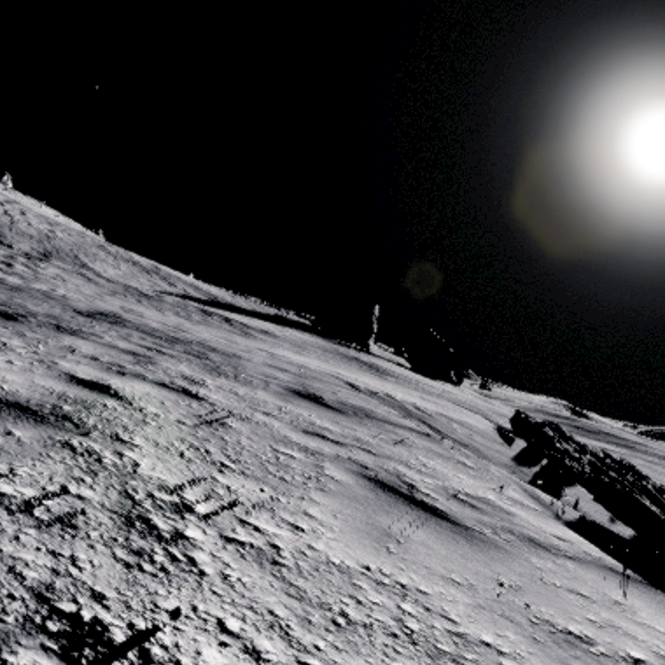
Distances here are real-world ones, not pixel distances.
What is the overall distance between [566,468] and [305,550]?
41.8 feet

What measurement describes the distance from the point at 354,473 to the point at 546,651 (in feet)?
6.68

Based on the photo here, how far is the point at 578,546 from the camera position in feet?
13.8

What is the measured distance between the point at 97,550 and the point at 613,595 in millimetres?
2981

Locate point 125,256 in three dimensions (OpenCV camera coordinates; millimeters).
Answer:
(-18727, -6945, 51854)

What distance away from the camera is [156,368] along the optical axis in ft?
20.0

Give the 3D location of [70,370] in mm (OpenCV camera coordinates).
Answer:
(-2025, 292, 4483)

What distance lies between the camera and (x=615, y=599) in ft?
10.6

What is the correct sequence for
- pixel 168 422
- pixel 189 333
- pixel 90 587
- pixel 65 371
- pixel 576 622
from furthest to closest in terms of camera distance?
pixel 189 333 → pixel 65 371 → pixel 168 422 → pixel 576 622 → pixel 90 587

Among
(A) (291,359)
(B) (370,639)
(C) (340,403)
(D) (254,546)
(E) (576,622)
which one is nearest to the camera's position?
(B) (370,639)

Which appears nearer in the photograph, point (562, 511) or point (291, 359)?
point (562, 511)

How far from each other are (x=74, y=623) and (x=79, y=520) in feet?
1.89

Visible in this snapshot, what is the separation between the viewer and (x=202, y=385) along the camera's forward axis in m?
5.91

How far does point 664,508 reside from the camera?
30.1 metres

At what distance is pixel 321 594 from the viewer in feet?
6.63

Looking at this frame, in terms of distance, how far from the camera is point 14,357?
14.2 feet

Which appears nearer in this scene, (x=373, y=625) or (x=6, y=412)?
(x=373, y=625)

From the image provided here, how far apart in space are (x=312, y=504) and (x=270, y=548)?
86 cm

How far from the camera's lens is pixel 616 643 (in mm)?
2584

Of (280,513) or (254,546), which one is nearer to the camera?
(254,546)

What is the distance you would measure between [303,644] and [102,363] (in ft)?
14.1

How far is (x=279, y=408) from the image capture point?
20.1ft

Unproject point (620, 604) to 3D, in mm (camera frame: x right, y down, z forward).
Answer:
(1653, 1555, 3166)
